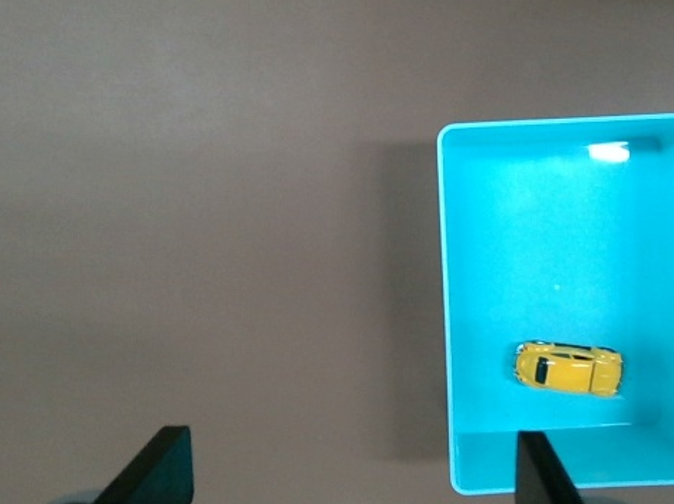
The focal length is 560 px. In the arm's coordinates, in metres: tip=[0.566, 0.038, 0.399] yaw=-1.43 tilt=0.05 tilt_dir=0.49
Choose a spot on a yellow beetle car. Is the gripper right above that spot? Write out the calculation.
Yellow beetle car: at (545, 364)
Where the gripper would land: (387, 274)
Offset right in the image ≈ 0.152 m
Offset up in the image ≈ -0.085 m
Image right, in the arm's axes = (cos(yaw), sin(yaw)) = (cos(-1.43), sin(-1.43)) = (0.140, -0.990)
Image up, in the arm's axes = (-sin(yaw), cos(yaw)) = (0.990, 0.140)
Move = offset right * image right + offset up * image up = 0.152 * (0.140, -0.990) + (-0.085) * (0.990, 0.140) = (-0.063, -0.162) m
New position = tip + move = (0.566, 0.038) + (-0.063, -0.162) = (0.503, -0.124) m
Length of the move = sqrt((-0.063)^2 + (-0.162)^2) = 0.174 m
Lined up (within 0.02 m)? 0.174 >= 0.02, so no
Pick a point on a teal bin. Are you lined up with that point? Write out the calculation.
Teal bin: at (587, 224)
Where the gripper would land: (387, 274)
Offset right in the image ≈ 0.199 m
Offset up in the image ≈ 0.049 m
Image right, in the arm's axes = (cos(yaw), sin(yaw)) = (cos(-1.43), sin(-1.43)) = (0.140, -0.990)
Image up, in the arm's axes = (-sin(yaw), cos(yaw)) = (0.990, 0.140)
Move = offset right * image right + offset up * image up = 0.199 * (0.140, -0.990) + 0.049 * (0.990, 0.140) = (0.076, -0.190) m
New position = tip + move = (0.566, 0.038) + (0.076, -0.190) = (0.642, -0.152) m
Length of the move = sqrt(0.076^2 + (-0.190)^2) = 0.205 m
Lined up (within 0.02 m)? 0.205 >= 0.02, so no
